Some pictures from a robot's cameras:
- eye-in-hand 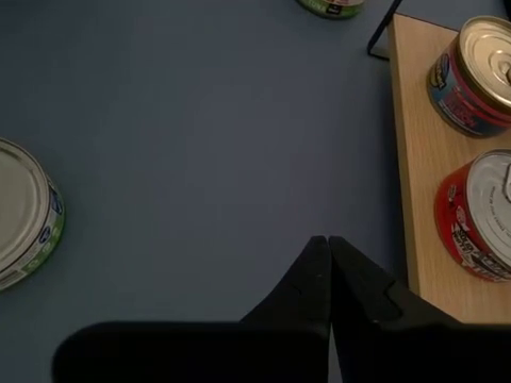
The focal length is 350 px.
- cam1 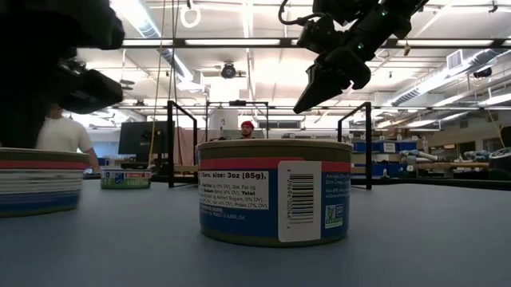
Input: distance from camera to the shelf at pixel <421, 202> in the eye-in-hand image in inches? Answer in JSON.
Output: {"value_in": 9}
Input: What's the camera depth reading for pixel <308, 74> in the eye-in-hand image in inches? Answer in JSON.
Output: {"value_in": 12}
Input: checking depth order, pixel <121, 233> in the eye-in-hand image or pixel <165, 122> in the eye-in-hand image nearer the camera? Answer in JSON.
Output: {"value": "pixel <121, 233> in the eye-in-hand image"}
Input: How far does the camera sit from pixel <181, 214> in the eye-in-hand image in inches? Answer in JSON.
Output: {"value_in": 9}
